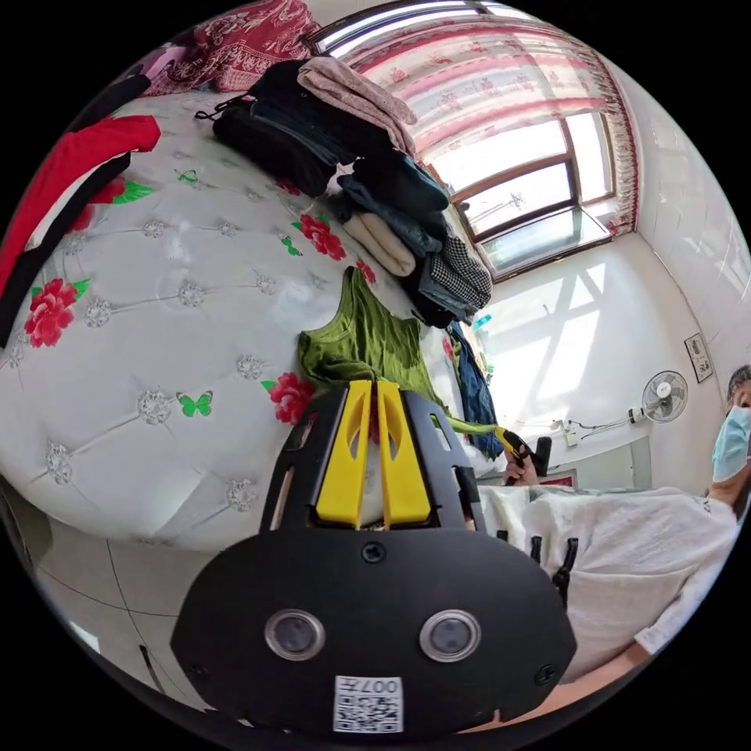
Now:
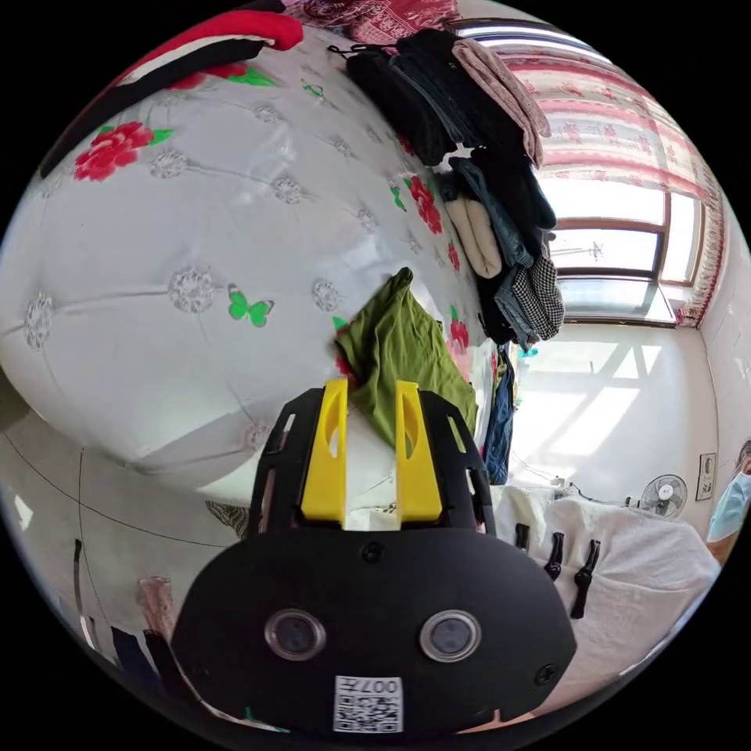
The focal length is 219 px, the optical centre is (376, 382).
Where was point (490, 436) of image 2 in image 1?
[468, 412]
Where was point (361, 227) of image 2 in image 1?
[263, 293]
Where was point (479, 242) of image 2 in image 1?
[386, 248]
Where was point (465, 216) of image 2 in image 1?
[365, 229]
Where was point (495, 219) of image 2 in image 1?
[391, 221]
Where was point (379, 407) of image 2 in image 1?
hidden
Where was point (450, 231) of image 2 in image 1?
[355, 250]
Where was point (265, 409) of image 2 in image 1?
[233, 471]
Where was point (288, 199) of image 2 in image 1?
[194, 302]
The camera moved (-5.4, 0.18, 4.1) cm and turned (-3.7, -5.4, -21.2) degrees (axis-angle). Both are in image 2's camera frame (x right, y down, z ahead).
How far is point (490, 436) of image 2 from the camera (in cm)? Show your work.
In image 1: (468, 412)
Lens distortion: too large to triangulate
Depth ≈ 76.6 cm
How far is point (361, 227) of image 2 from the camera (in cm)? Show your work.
In image 1: (263, 293)
Lens distortion: too large to triangulate
Depth ≈ 21.3 cm
